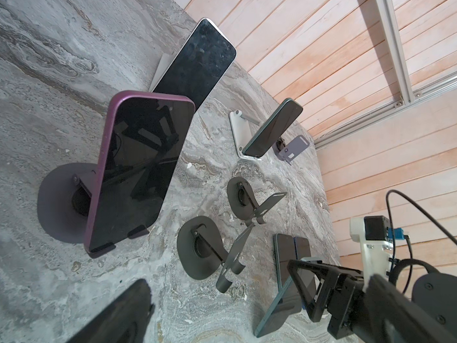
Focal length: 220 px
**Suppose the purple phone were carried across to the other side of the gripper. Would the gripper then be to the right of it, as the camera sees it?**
No

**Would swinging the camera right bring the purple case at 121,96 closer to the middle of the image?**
No

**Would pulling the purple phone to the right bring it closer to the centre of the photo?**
Yes

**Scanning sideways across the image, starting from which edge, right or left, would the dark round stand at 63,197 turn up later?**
Right

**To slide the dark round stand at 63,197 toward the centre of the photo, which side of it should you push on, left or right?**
Left

